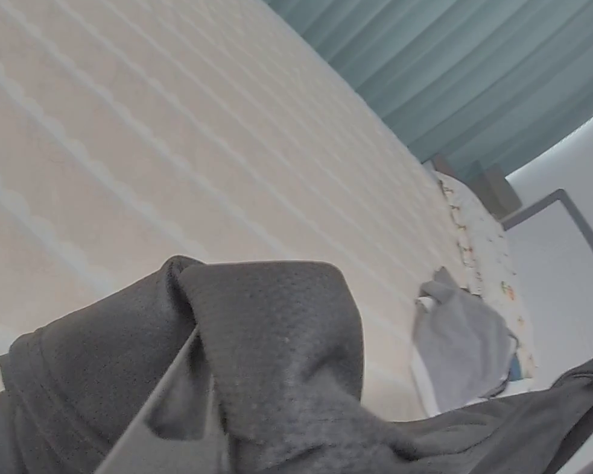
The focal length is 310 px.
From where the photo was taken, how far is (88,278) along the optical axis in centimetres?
20.0

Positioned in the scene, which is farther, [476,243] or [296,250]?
[476,243]

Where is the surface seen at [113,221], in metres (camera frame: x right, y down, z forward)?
(-0.148, -0.007, 0.230)

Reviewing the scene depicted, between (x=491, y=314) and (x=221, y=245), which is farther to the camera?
(x=491, y=314)

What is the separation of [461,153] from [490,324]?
4.266 ft

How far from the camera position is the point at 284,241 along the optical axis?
0.388 m

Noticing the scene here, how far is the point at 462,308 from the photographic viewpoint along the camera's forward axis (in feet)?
1.734

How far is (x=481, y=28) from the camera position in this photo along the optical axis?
3.602ft

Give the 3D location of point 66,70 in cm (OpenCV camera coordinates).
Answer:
(-23.3, -16.1, 23.2)

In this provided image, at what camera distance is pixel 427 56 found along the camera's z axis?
123.1 centimetres

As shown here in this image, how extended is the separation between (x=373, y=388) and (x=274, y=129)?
0.402 metres

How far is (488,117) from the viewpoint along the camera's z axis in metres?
1.395

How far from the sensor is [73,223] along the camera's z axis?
203mm

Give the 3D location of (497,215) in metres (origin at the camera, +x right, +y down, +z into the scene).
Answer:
(0.981, -0.061, 1.437)

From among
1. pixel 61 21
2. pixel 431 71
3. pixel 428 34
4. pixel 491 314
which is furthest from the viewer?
pixel 431 71

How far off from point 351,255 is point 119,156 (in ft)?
1.178

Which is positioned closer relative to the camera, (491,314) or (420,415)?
(420,415)

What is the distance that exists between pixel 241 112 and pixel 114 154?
0.235m

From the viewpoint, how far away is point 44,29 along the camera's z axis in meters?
0.220

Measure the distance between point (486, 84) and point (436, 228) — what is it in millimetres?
886

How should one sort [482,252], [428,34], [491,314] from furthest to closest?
[428,34] → [482,252] → [491,314]

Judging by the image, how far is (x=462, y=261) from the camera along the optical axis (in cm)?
99.6

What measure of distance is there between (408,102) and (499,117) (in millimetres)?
490
